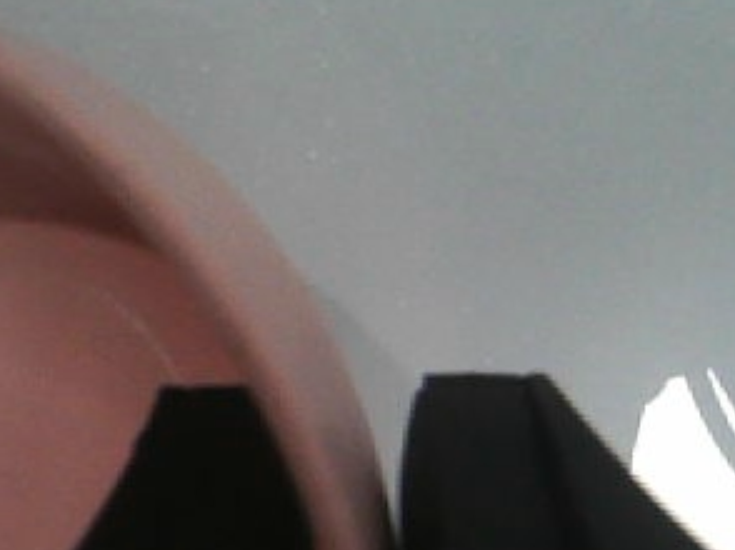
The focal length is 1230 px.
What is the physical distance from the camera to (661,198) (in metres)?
0.17

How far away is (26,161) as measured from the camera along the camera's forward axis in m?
0.15

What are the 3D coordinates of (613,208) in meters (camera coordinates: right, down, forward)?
(0.034, -0.009, 0.169)

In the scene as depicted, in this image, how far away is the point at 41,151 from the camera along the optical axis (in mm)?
145

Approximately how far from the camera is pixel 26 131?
143mm

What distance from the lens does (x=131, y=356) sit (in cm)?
15.6

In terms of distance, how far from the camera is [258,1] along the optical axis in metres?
0.17

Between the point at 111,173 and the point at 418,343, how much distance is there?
2.10 inches

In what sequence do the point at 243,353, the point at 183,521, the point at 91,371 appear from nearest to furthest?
the point at 183,521 → the point at 243,353 → the point at 91,371

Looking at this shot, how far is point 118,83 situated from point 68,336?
0.125 feet

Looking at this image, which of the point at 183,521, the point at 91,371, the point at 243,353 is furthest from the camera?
the point at 91,371

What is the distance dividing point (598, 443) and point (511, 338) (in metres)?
0.07

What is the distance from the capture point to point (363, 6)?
16.6 cm

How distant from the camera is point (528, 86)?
167 millimetres

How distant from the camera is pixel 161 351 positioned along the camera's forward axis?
15.5 cm

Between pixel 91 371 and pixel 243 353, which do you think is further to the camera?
pixel 91 371

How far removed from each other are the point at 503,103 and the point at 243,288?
4.6cm

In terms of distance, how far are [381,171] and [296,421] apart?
6.3 centimetres

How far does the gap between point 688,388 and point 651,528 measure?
8.6 cm

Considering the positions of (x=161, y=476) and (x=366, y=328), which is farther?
(x=366, y=328)

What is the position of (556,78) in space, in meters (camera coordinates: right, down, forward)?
(0.026, -0.027, 0.166)

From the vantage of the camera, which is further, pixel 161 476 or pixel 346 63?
pixel 346 63

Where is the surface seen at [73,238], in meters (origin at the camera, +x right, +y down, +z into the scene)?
(-0.037, -0.004, 0.152)
